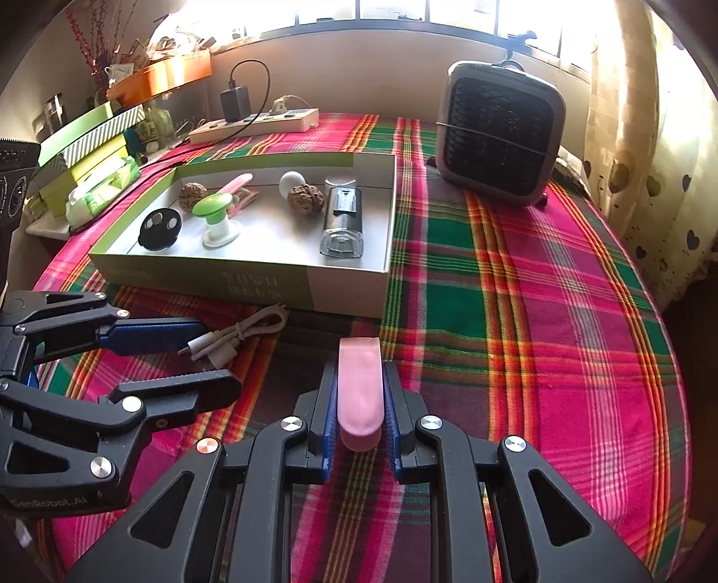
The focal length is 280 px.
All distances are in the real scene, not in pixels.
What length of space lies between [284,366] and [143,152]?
679mm

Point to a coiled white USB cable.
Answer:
[238,337]

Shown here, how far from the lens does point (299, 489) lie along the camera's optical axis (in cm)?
9.6

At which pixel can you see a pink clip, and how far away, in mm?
(360,390), 102 mm

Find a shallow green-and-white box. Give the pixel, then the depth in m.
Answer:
(350, 287), 0.132 m

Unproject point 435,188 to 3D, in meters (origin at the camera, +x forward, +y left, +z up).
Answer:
(0.246, -0.077, 0.109)

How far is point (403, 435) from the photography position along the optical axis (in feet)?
0.242

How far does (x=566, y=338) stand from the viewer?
0.138 m

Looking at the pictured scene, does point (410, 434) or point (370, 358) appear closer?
point (410, 434)

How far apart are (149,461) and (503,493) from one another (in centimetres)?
15.6

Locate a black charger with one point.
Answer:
(235,104)

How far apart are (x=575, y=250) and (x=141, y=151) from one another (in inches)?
32.30

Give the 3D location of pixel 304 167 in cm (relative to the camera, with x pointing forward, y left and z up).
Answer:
(23.0, 4.8, 12.3)

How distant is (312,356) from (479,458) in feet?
0.309

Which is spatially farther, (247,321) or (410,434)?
(247,321)

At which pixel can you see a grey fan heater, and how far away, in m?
(501, 130), 0.182 m

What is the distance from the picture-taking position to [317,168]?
9.02 inches

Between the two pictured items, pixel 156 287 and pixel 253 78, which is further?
pixel 253 78

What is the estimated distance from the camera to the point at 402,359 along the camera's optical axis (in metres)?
0.135

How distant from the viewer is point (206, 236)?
0.196m

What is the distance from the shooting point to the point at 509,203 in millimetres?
230

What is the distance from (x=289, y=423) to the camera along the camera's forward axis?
0.079 m
